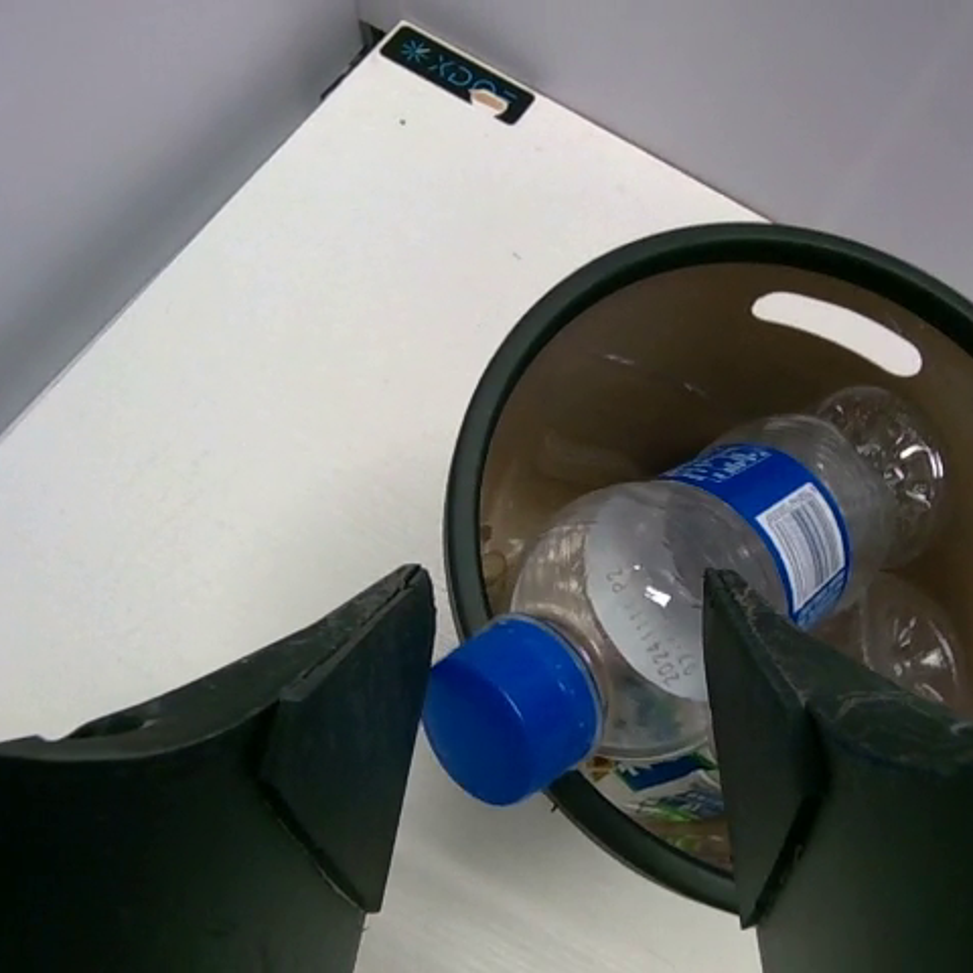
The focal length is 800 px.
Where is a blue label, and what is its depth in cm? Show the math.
Pixel: (779, 497)
Edges: (714, 451), (843, 591)
Size in pixels = sqrt((843 - 714)^2 + (591 - 451)^2) = 190 px
Physical size: about 5.1 cm
Distance from the camera = focal length * physical size / size in pixels = 800 * 5.1 / 190 = 21.5 cm
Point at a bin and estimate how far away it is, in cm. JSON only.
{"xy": [643, 355], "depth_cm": 26.5}
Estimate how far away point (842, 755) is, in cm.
6.6
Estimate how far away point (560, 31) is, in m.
0.509
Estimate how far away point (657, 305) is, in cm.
24.8
